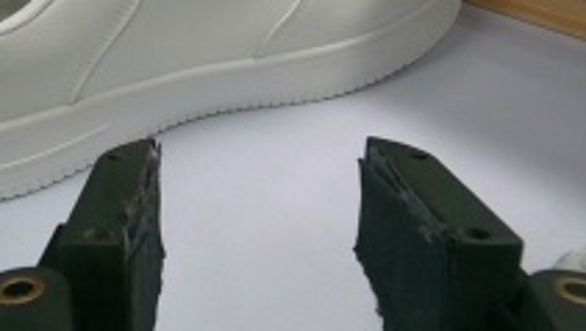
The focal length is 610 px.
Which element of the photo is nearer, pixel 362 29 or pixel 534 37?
pixel 362 29

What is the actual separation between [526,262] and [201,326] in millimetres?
115

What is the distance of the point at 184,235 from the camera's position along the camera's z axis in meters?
0.23

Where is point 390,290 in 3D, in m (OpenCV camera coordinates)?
(0.014, 0.019, 0.094)

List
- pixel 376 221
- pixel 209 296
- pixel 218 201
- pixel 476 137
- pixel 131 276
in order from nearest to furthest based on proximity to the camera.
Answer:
1. pixel 131 276
2. pixel 376 221
3. pixel 209 296
4. pixel 218 201
5. pixel 476 137

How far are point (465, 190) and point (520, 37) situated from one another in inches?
10.48

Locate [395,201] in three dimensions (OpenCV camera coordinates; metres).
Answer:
(0.015, 0.005, 0.091)

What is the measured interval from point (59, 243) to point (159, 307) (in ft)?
0.47

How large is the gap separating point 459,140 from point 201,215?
0.379 feet

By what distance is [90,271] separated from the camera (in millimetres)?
71

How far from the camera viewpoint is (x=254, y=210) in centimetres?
24.0

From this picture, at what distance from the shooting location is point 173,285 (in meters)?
0.21

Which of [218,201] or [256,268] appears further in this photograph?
[218,201]

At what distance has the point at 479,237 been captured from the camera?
79 mm

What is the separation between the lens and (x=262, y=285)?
0.21 meters

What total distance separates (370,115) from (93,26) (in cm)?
13.0

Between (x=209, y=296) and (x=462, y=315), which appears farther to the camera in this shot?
(x=209, y=296)

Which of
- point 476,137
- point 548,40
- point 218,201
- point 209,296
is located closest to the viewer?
point 209,296

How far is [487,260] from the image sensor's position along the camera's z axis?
0.08m

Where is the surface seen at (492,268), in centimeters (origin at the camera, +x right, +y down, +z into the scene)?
(2.4, 1.2, 7.7)

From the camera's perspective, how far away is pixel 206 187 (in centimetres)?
24.9

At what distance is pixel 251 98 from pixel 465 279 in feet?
0.69

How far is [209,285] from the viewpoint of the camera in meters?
0.21
